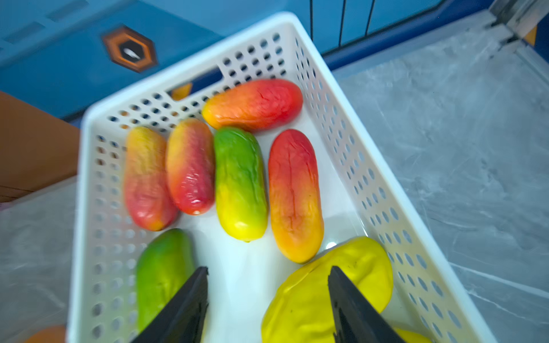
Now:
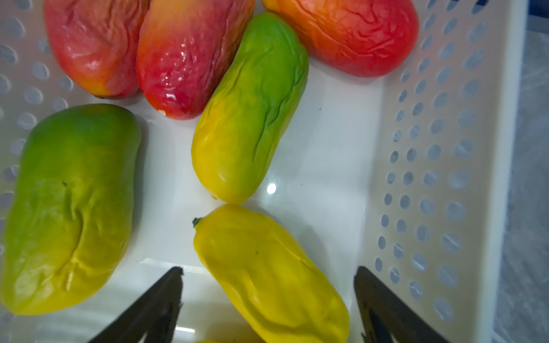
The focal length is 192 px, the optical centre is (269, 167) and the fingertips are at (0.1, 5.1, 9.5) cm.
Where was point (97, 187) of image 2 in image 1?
[176, 278]
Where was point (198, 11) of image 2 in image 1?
[187, 154]
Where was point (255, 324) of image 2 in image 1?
out of view
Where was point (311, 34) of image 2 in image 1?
[246, 125]
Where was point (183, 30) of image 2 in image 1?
[185, 167]
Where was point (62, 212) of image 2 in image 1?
[162, 302]
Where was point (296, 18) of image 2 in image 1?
[234, 123]
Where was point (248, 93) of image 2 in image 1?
[235, 172]
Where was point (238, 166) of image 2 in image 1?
[251, 212]
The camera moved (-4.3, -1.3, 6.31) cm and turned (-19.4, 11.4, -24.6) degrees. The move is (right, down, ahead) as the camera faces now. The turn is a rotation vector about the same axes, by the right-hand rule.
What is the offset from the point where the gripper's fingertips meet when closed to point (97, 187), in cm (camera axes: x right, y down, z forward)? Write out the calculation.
Match in image 1: (176, 278)
Lens distortion: small, but non-square pixels can throw off triangulation
Depth by eye ≈ 11.4 cm
Right of the camera = (x - centre x) · depth / focal length = (97 - 269) · 11.4 / 192 = -10.2 cm
Down from the camera = (y - centre y) · depth / focal length = (187 - 167) · 11.4 / 192 = 1.2 cm
Offset = (right, down, depth) - fingertips = (-10.2, 1.2, 11.4) - (0.1, 5.1, 9.5) = (-10.3, -3.9, 1.9) cm
Between the fingers? no
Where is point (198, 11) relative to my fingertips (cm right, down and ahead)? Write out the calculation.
Match in image 1: (187, 154)
Lens distortion: small, but non-square pixels can throw off triangulation
Depth by eye ≈ 11.0 cm
Right of the camera ≈ -4.0 cm
Down from the camera ≈ -8.4 cm
Offset = (right, down, depth) - fingertips = (-4.0, -8.4, 11.0) - (0.1, 5.1, 9.5) = (-4.1, -13.5, 1.5) cm
Between the fingers? no
